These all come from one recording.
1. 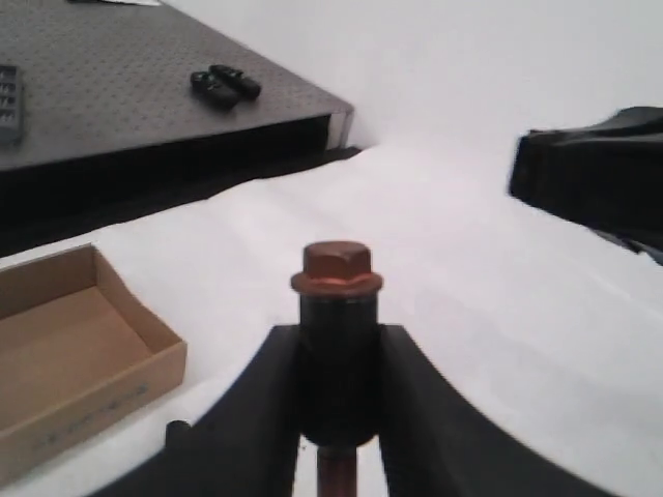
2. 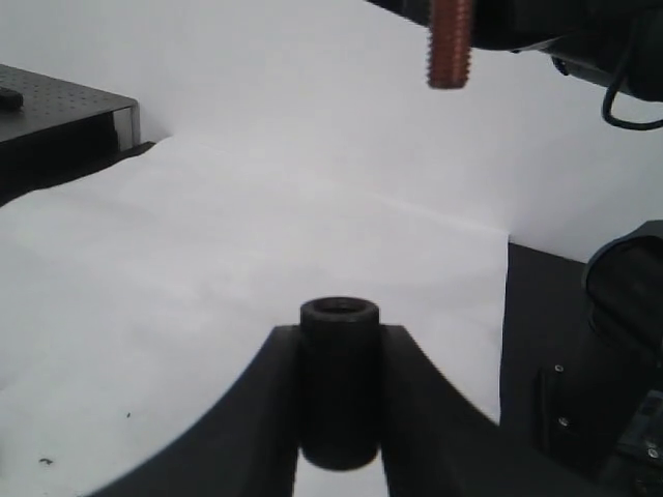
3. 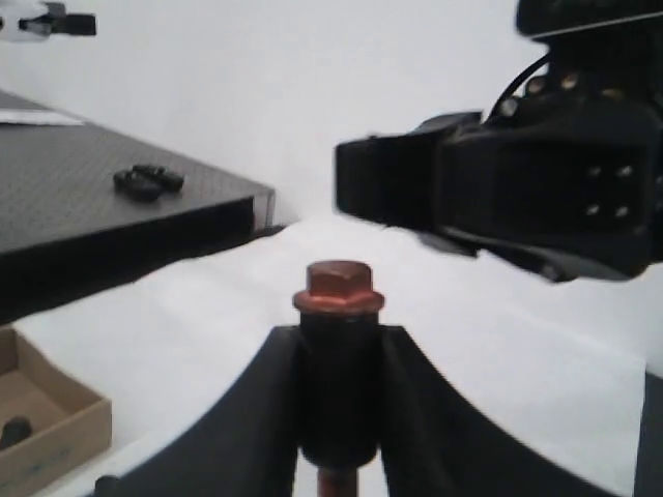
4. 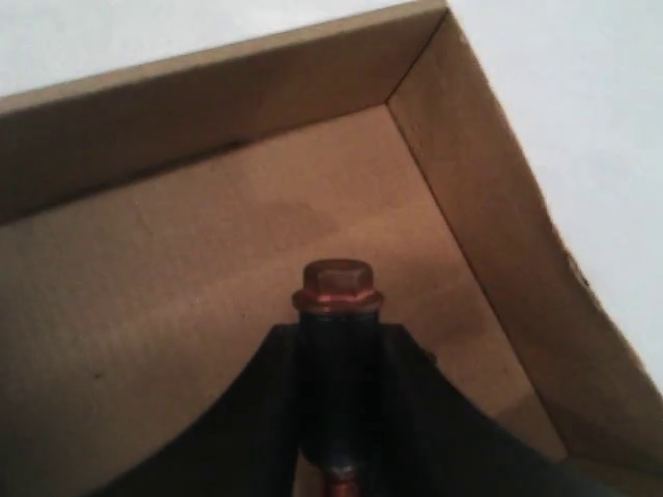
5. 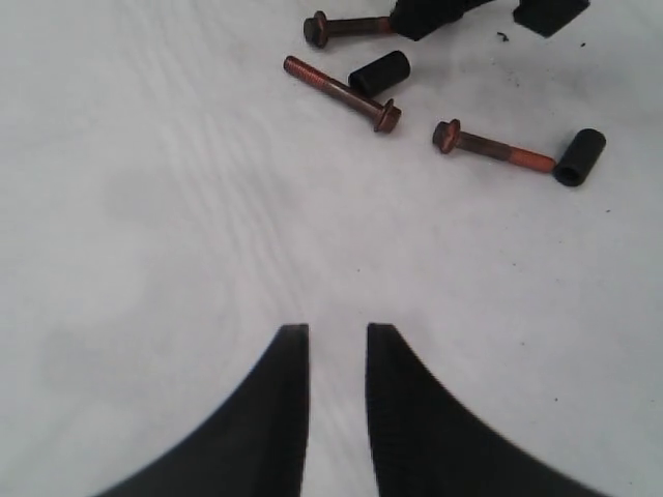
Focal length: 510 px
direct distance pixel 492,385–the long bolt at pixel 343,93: 171 millimetres.
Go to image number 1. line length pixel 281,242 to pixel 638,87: 458 millimetres.
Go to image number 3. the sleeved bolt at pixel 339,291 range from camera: 105 millimetres.
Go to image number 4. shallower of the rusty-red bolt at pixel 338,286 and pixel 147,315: The rusty-red bolt at pixel 338,286.
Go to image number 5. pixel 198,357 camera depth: 227 millimetres.
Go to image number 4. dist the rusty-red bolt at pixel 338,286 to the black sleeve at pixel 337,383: 20 millimetres.
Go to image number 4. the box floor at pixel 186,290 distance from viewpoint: 140 millimetres.
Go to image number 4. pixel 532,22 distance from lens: 207 millimetres.
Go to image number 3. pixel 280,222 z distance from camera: 966 millimetres.
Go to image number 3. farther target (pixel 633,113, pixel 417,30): Pixel 417,30.
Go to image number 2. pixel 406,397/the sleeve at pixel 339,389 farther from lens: The sleeve at pixel 339,389.
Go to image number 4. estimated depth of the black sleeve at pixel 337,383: 103 millimetres.
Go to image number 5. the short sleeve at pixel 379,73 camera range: 289 millimetres.
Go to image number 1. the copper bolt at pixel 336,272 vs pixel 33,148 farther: Pixel 33,148.
